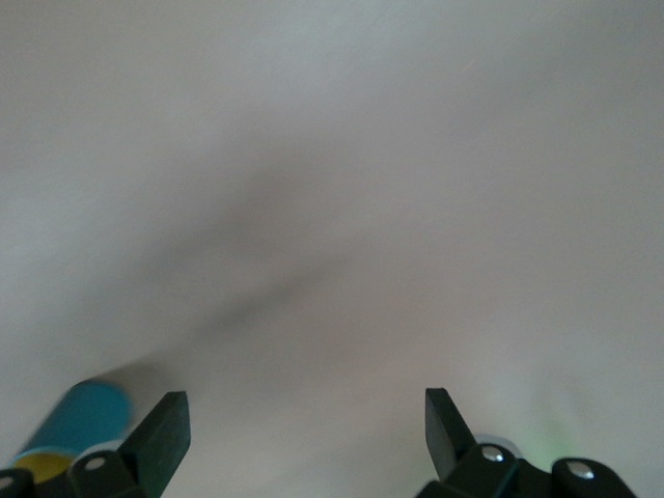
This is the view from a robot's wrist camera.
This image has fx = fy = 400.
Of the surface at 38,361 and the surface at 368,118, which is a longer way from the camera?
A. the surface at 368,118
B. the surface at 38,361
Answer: B. the surface at 38,361
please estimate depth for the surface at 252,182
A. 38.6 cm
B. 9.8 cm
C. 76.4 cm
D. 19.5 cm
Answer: A. 38.6 cm
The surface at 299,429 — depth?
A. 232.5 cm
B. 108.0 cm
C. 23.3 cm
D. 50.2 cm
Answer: D. 50.2 cm
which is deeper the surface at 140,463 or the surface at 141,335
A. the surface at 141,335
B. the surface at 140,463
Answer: A. the surface at 141,335
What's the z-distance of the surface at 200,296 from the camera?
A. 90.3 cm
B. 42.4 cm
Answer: B. 42.4 cm
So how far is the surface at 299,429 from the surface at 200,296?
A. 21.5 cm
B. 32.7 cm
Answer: A. 21.5 cm
